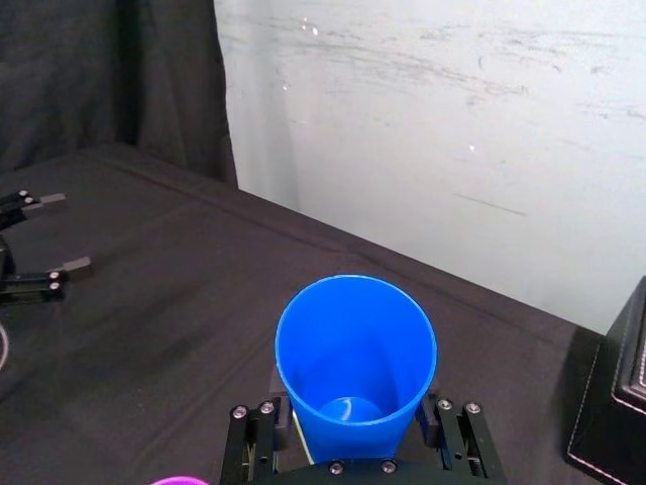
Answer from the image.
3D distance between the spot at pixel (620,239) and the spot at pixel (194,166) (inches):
31.8
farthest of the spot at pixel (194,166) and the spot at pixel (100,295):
spot at pixel (194,166)
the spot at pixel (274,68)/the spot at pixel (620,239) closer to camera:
spot at pixel (620,239)
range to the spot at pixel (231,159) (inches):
33.0
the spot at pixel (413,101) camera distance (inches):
26.0
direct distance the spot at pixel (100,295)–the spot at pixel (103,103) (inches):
18.9
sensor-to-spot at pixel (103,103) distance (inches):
29.4
